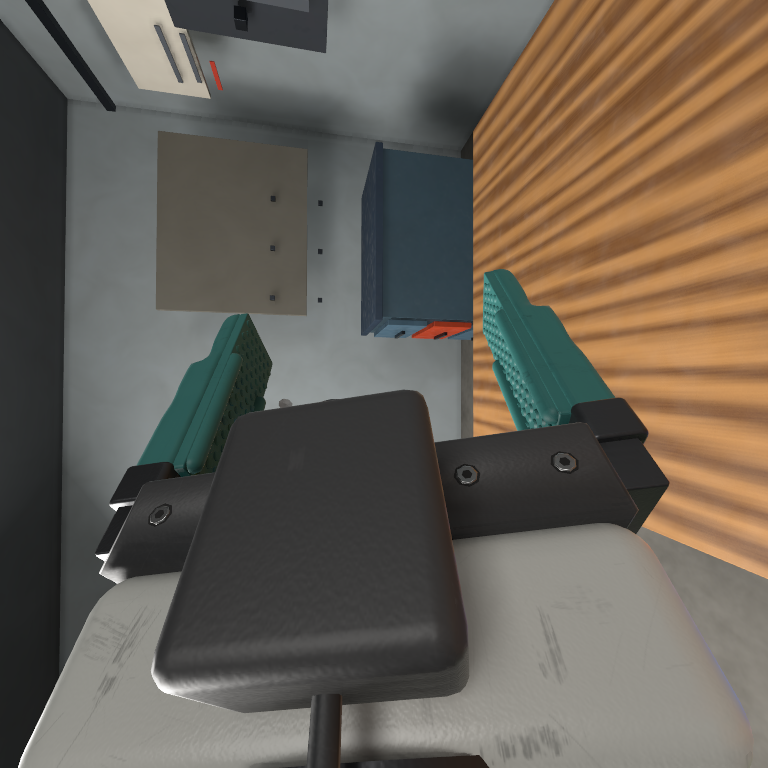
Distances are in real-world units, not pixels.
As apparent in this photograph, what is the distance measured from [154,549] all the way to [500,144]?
1.108 meters

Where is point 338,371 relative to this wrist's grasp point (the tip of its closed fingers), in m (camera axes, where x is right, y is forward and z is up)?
(-0.363, 2.830, 0.075)

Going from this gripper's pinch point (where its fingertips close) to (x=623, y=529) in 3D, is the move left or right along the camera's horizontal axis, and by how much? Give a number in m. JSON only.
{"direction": "right", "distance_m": 0.044}

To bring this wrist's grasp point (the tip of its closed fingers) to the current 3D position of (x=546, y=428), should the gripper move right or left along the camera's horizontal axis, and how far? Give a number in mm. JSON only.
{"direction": "right", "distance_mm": 39}

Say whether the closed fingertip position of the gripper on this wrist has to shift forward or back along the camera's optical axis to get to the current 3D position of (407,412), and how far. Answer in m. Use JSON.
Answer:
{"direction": "back", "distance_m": 0.103}

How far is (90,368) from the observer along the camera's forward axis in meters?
2.650

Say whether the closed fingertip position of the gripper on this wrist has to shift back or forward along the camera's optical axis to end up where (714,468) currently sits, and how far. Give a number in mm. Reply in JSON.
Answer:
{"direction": "forward", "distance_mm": 269}

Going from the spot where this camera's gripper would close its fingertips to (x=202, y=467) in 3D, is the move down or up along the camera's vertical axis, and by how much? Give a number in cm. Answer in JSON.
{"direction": "down", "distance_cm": 4.9}

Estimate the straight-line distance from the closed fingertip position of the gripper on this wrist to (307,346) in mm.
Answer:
2864

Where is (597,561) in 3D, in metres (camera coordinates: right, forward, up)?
(0.031, 0.054, -0.026)

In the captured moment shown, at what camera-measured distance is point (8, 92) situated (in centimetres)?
213.4

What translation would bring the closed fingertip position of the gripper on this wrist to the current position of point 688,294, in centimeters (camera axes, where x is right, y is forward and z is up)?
(38.3, 30.0, 8.4)

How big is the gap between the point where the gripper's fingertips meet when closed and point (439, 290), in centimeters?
193.6

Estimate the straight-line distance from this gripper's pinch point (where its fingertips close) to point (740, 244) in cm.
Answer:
48.1

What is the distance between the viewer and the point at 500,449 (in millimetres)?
71

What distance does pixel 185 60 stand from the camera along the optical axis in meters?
1.894

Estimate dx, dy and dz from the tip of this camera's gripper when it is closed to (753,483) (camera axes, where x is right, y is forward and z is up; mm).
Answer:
(395, 232, -131)

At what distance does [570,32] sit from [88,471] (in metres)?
3.395

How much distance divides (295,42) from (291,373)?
1.962m

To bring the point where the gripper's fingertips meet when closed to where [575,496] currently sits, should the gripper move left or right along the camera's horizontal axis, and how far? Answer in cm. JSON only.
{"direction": "right", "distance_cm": 3.9}
